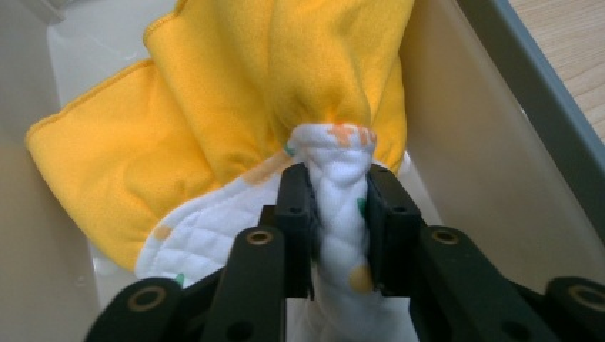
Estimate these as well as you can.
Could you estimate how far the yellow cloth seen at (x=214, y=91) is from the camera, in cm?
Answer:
11.2 cm
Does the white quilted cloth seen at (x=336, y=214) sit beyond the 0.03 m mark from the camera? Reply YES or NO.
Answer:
YES
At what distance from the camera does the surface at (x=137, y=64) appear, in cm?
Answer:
13.9 cm
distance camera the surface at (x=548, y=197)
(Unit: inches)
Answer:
3.8 in
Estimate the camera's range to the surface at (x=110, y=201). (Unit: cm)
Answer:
12.9 cm
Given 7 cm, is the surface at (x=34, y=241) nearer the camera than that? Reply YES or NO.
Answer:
NO
